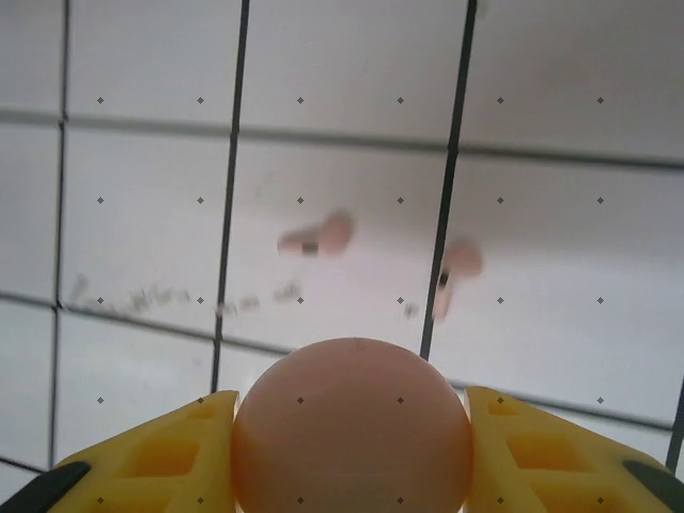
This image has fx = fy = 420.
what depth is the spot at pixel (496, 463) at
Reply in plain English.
Roughly 6.1 centimeters from the viewpoint.
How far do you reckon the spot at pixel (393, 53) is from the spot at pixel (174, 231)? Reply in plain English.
13.2 centimeters or so.
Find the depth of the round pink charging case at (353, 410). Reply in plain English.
Roughly 7.1 centimeters.
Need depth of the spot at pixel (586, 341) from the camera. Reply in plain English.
About 16.9 centimeters from the camera.
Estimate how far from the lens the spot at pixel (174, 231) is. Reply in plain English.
20.9 centimeters or so.
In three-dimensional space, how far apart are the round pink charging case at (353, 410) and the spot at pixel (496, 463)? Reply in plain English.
Estimated: 2.3 centimeters.
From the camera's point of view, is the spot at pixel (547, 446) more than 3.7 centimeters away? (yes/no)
yes
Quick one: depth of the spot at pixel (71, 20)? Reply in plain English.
Close to 21.4 centimeters.
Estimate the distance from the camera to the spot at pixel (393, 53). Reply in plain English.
It's about 17.7 centimeters away.
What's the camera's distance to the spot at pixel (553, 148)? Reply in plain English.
16.6 centimeters from the camera.
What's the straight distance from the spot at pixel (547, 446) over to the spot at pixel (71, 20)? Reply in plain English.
roughly 27.2 centimeters
